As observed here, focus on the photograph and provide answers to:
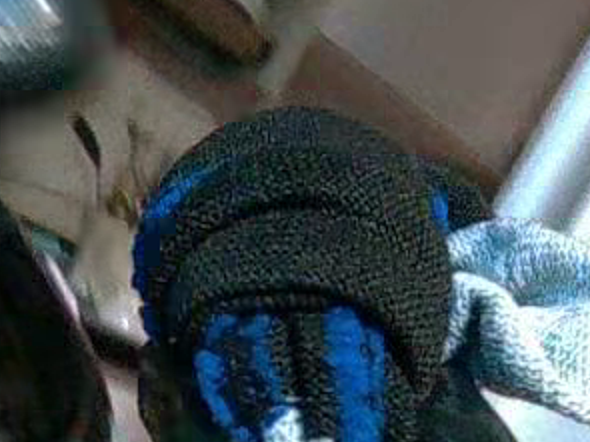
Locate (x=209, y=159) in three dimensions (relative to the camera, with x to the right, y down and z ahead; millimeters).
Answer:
(-9, -6, 85)

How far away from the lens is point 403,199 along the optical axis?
0.269ft

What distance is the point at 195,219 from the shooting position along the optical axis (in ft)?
0.257

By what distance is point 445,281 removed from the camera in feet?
0.260

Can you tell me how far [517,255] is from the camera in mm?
91

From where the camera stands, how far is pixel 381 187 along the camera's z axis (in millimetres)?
81

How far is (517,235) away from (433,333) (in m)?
0.024

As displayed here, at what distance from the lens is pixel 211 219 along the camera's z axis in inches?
3.04

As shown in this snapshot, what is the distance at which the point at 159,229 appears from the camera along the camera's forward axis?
0.266 feet

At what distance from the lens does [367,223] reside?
0.078 meters

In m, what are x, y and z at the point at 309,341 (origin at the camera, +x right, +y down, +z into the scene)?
(0.001, 0.010, 0.067)

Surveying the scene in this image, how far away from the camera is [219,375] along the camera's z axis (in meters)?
0.067

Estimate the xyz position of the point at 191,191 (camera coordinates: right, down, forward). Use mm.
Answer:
(-10, -3, 81)
